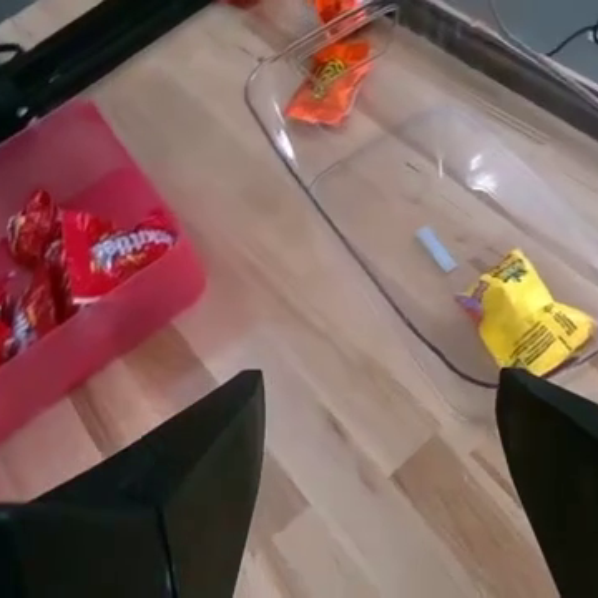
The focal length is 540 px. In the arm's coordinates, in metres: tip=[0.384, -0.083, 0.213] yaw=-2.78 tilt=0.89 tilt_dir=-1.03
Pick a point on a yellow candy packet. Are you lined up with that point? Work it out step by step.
Yellow candy packet: at (535, 329)
Where the gripper would land, going straight down: (441, 522)
Error right in the picture ≈ 0.063 m
Error up in the picture ≈ 0.098 m
Picture right, in the arm's axes = (cos(yaw), sin(yaw)) = (cos(-2.78), sin(-2.78)) = (-0.935, -0.354)
Picture up, in the arm's axes = (-sin(yaw), cos(yaw)) = (0.354, -0.935)
Move = error right · picture right + error up · picture up = 0.063 · (-0.935, -0.354) + 0.098 · (0.354, -0.935) = (-0.024, -0.114) m
New position = tip + move = (0.384, -0.083) + (-0.024, -0.114) = (0.360, -0.197) m
Length of the move = √((-0.024)² + (-0.114)²) = 0.116 m
Lined up (within 0.02 m)? 0.116 ≥ 0.02, so no
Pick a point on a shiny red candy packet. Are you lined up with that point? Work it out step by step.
Shiny red candy packet: at (34, 225)
Where the gripper would land, going straight down: (441, 522)
Error right in the picture ≈ -0.287 m
Error up in the picture ≈ 0.212 m
Picture right, in the arm's axes = (cos(yaw), sin(yaw)) = (cos(-2.78), sin(-2.78)) = (-0.935, -0.354)
Picture up, in the arm's axes = (-sin(yaw), cos(yaw)) = (0.354, -0.935)
Move = error right · picture right + error up · picture up = -0.287 · (-0.935, -0.354) + 0.212 · (0.354, -0.935) = (0.343, -0.097) m
New position = tip + move = (0.384, -0.083) + (0.343, -0.097) = (0.727, -0.180) m
Length of the move = √(0.343² + (-0.097)²) = 0.356 m
Lined up (within 0.02 m)? 0.356 ≥ 0.02, so no
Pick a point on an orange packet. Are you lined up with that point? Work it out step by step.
Orange packet: at (324, 97)
Where the gripper would land, going straight down: (441, 522)
Error right in the picture ≈ -0.064 m
Error up in the picture ≈ 0.322 m
Picture right, in the arm's axes = (cos(yaw), sin(yaw)) = (cos(-2.78), sin(-2.78)) = (-0.935, -0.354)
Picture up, in the arm's axes = (-sin(yaw), cos(yaw)) = (0.354, -0.935)
Move = error right · picture right + error up · picture up = -0.064 · (-0.935, -0.354) + 0.322 · (0.354, -0.935) = (0.174, -0.278) m
New position = tip + move = (0.384, -0.083) + (0.174, -0.278) = (0.558, -0.361) m
Length of the move = √(0.174² + (-0.278)²) = 0.328 m
Lined up (within 0.02 m)? 0.328 ≥ 0.02, so no
